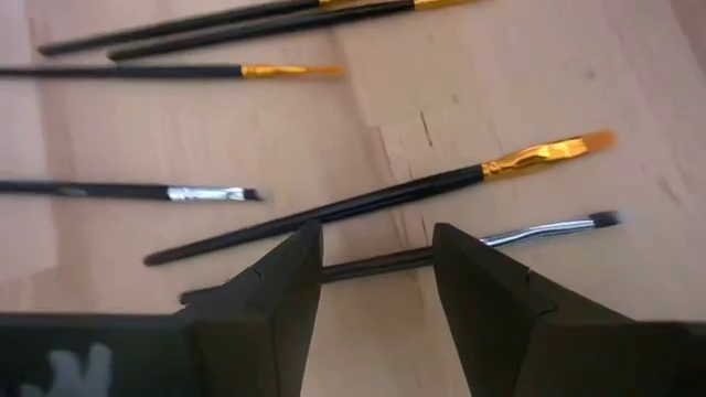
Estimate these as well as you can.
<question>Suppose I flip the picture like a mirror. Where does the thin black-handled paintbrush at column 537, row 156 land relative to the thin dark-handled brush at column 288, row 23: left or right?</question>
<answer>left</answer>
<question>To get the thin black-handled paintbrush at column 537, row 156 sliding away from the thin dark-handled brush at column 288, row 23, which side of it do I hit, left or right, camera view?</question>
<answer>left</answer>
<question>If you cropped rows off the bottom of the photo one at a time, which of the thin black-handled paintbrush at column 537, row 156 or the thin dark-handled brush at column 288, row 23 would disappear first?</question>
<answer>the thin black-handled paintbrush</answer>
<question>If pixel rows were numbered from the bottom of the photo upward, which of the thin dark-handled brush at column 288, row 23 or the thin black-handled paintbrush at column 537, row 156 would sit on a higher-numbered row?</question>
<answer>the thin dark-handled brush</answer>
